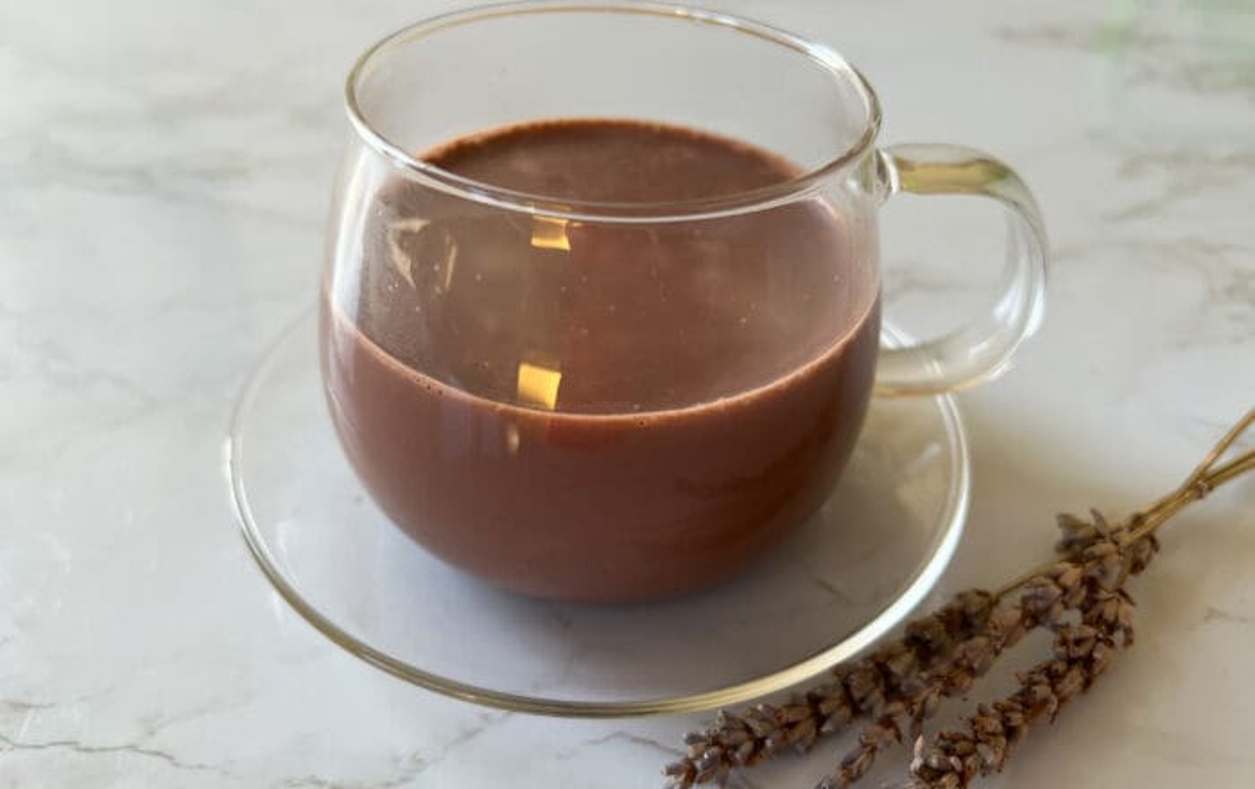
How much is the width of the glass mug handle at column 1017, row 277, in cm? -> 3.5 cm
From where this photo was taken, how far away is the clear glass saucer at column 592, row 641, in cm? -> 37.0 cm
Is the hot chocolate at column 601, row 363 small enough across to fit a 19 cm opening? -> yes
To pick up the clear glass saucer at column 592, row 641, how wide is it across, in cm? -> 12.6 cm
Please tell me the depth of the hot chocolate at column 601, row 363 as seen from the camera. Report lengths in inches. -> 13.7 in
